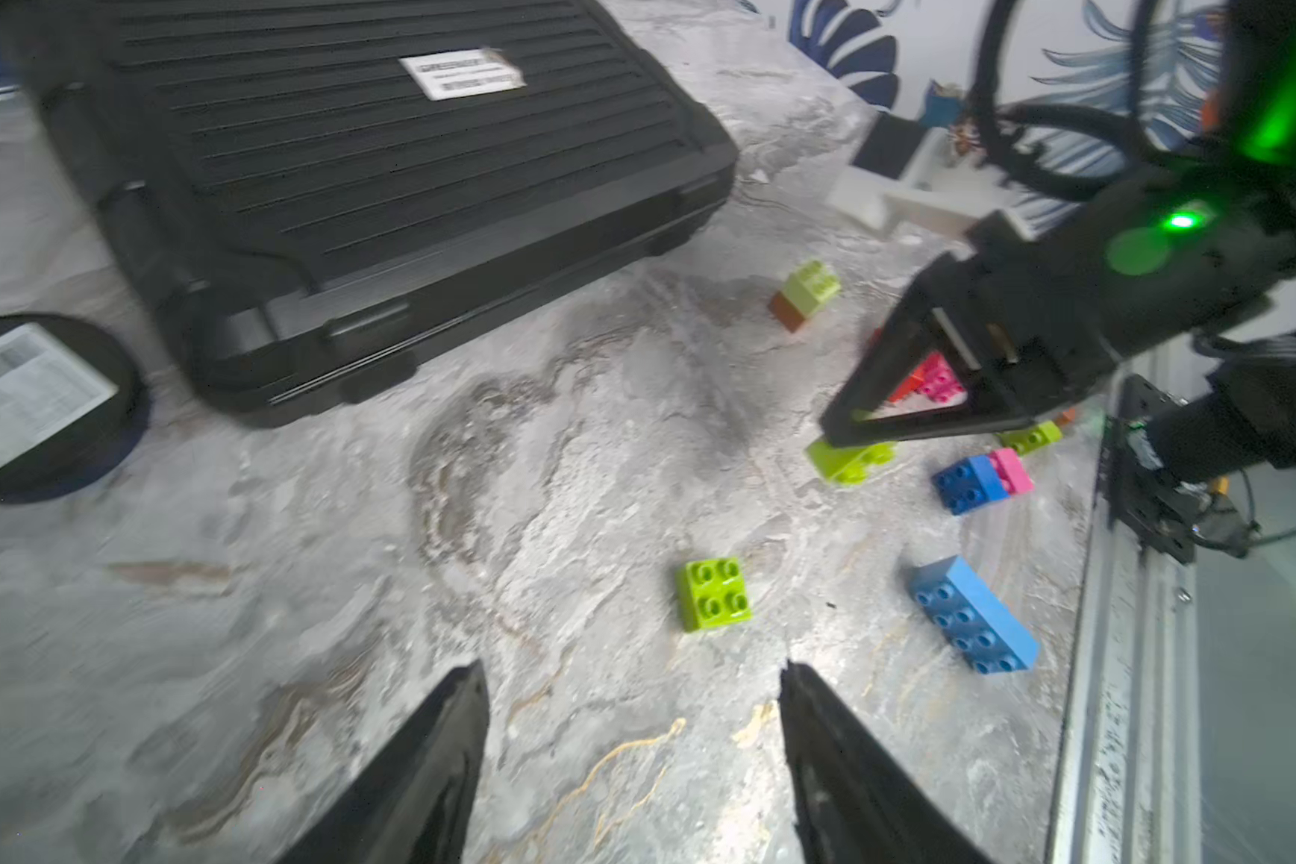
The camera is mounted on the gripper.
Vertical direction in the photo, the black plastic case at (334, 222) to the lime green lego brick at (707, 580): down.
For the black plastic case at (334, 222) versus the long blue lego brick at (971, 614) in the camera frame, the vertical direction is up.
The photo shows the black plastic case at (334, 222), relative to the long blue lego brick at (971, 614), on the left.
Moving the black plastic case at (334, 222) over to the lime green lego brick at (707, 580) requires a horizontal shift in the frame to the right.
